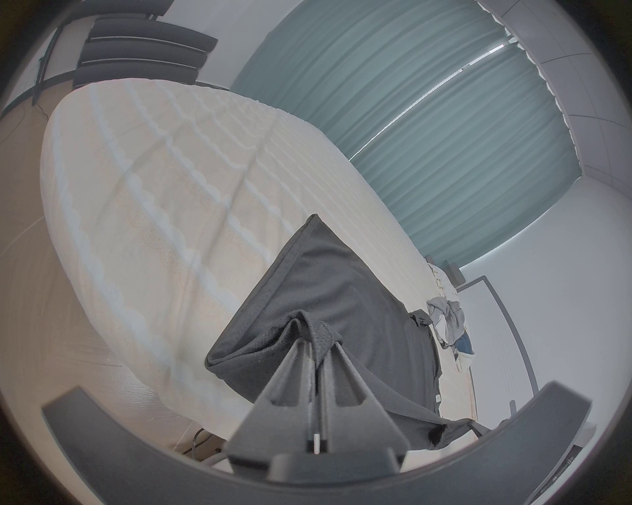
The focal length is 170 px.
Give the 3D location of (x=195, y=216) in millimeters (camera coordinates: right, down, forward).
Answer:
(-129, -39, 159)

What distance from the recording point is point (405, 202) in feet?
5.029

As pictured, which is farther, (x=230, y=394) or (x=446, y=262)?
(x=446, y=262)

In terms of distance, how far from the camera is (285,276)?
0.673ft

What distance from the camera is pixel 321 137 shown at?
0.974 m

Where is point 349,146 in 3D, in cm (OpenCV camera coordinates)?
(32.3, -100.0, 143.7)

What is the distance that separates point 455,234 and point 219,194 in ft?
6.906

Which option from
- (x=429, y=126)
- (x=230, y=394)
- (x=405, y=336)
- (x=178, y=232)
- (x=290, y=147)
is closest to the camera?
(x=230, y=394)

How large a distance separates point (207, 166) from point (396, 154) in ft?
5.390

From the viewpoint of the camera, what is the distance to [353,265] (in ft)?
1.109

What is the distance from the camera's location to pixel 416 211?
154.5 centimetres

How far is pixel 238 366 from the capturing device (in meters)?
0.103

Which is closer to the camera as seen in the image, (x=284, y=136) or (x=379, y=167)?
(x=284, y=136)

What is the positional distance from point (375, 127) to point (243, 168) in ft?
5.140

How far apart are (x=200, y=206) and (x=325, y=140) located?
112.8 cm

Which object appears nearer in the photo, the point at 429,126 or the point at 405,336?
the point at 405,336

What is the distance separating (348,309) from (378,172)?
1.584 meters

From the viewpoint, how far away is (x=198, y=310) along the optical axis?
0.406 feet

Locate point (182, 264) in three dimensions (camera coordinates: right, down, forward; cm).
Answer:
(-11.9, 1.1, 13.0)

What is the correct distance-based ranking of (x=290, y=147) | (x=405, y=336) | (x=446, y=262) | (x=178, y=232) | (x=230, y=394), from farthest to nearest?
(x=446, y=262), (x=290, y=147), (x=405, y=336), (x=178, y=232), (x=230, y=394)

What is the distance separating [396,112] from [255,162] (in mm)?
1592

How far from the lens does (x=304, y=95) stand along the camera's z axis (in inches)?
50.47

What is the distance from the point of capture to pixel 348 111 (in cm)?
126.6
